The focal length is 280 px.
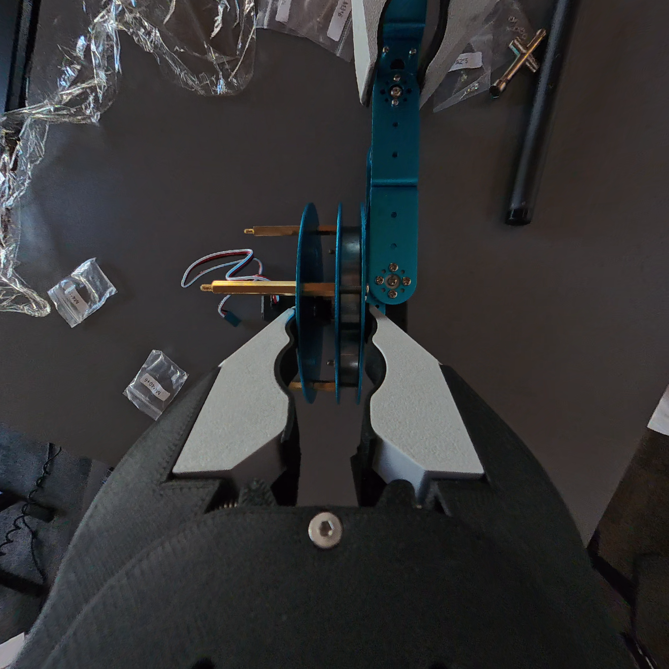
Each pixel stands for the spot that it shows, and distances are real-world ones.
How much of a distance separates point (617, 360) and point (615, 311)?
39 millimetres

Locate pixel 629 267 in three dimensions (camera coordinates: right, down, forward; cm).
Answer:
(22.2, -5.1, 21.1)

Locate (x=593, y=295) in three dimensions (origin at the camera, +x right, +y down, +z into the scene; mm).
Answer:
(199, -30, 216)

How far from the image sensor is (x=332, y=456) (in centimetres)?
25.3

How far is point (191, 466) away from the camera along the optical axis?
0.064 metres

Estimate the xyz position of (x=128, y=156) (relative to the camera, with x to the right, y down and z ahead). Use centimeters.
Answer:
(-17.7, -15.4, 24.2)

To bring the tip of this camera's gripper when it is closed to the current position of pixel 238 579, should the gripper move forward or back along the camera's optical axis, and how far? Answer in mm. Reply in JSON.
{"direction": "back", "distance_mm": 108}

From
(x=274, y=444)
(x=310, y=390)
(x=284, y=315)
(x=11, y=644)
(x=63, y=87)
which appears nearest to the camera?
(x=274, y=444)

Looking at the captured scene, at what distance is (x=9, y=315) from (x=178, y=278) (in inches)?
7.04

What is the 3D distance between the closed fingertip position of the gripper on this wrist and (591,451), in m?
0.248

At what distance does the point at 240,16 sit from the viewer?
219mm

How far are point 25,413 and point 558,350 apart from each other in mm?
495

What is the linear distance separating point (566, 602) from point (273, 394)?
0.072 m

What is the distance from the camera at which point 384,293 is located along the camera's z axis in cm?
14.8

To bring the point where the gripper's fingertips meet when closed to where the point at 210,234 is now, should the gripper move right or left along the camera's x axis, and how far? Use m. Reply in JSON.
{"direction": "left", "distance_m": 0.106}

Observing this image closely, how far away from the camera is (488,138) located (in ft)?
0.696

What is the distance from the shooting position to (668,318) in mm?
212

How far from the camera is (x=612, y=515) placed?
4.115 ft

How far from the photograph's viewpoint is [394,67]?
0.163m

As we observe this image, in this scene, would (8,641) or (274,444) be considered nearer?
(274,444)

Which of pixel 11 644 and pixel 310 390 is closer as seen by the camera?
pixel 310 390

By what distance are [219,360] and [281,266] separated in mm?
102

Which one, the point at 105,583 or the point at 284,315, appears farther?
the point at 284,315

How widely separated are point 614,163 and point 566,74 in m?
0.073

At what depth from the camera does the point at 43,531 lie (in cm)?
161.0

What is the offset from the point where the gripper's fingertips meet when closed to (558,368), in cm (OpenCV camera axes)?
(17.9, 4.1, 7.2)

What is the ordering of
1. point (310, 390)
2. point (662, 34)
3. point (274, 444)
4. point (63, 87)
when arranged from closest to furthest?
point (274, 444) < point (310, 390) < point (662, 34) < point (63, 87)
